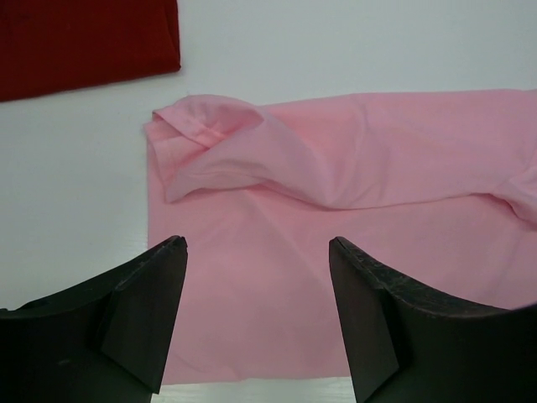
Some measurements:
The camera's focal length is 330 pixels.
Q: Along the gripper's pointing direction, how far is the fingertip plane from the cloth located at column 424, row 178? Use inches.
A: around 6.9 in
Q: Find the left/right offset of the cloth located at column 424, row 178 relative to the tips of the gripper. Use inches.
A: 7.1 in to the right
